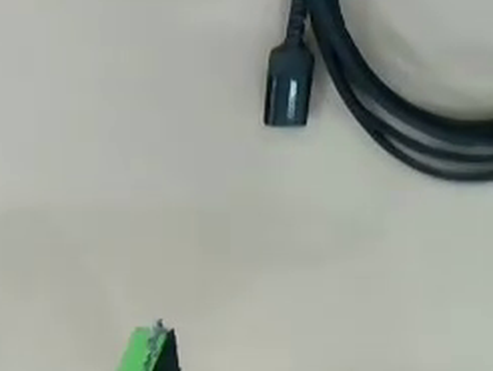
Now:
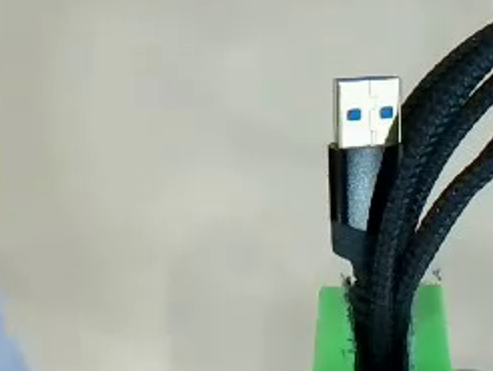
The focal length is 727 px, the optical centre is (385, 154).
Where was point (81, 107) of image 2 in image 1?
out of view
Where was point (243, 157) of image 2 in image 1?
[70, 133]
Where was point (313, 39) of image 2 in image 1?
[176, 2]
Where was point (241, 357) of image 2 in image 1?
out of view
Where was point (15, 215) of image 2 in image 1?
out of view
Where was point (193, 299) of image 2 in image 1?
out of view
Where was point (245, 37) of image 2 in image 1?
out of view
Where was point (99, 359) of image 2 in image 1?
out of view
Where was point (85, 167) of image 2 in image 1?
out of view
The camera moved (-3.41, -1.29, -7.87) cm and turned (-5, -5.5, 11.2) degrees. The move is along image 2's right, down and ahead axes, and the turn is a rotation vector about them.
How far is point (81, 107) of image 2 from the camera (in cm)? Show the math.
Same point in image 1: out of view, so can't triangulate
Estimated depth ≈ 38.4 cm
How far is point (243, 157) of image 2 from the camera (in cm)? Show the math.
Same point in image 1: (70, 133)
Lens distortion: too large to triangulate
Estimated depth ≈ 39.0 cm
